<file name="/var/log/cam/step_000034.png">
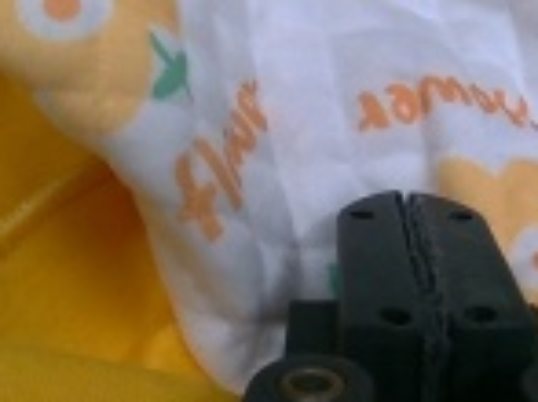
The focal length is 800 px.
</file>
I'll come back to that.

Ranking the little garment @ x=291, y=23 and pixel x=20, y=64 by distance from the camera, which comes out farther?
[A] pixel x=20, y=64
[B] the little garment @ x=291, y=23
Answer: [B] the little garment @ x=291, y=23
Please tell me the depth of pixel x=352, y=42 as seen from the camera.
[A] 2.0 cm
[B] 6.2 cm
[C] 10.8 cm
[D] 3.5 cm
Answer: [C] 10.8 cm
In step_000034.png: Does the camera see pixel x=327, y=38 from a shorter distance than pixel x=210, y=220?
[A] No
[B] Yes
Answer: [A] No
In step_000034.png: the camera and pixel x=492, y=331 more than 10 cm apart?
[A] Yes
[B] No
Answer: [B] No
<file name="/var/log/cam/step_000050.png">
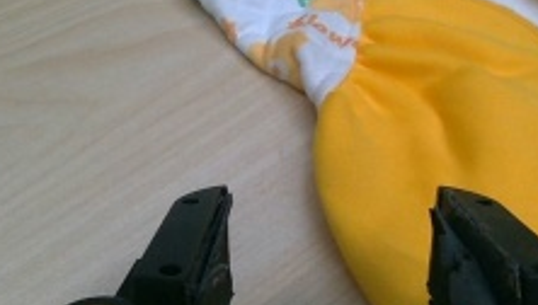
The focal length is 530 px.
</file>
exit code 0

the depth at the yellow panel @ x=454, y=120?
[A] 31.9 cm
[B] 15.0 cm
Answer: [B] 15.0 cm
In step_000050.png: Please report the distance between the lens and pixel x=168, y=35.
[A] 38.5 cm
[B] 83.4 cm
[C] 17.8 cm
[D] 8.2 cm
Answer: [C] 17.8 cm
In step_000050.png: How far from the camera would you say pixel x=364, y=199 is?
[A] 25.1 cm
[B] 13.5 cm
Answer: [B] 13.5 cm
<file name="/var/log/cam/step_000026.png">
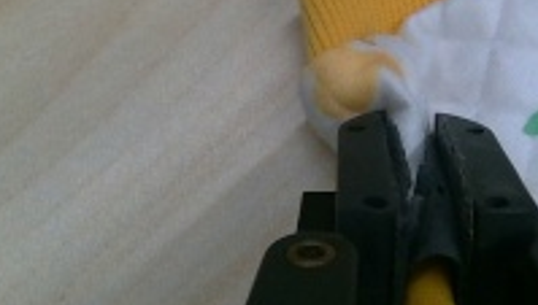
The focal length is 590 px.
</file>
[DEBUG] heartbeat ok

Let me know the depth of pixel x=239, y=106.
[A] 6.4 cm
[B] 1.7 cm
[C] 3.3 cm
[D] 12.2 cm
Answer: [D] 12.2 cm
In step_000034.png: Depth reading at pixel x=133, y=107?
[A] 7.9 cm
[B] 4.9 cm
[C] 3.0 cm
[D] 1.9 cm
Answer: [A] 7.9 cm
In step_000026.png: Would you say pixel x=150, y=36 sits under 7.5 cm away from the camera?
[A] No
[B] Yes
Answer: [A] No
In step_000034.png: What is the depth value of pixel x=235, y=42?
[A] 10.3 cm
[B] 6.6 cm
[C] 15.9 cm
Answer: [A] 10.3 cm
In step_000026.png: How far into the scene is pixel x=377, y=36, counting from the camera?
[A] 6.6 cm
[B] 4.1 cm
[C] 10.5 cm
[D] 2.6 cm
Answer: [C] 10.5 cm
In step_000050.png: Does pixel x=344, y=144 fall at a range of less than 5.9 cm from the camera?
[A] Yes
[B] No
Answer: [B] No
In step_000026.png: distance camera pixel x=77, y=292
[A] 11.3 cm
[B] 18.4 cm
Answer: [A] 11.3 cm
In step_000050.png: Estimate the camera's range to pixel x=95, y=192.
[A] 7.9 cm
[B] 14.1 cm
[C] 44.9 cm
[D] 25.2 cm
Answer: [B] 14.1 cm
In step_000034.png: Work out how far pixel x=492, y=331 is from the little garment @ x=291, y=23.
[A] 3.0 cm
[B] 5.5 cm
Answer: [B] 5.5 cm
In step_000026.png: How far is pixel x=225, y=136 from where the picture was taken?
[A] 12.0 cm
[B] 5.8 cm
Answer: [A] 12.0 cm
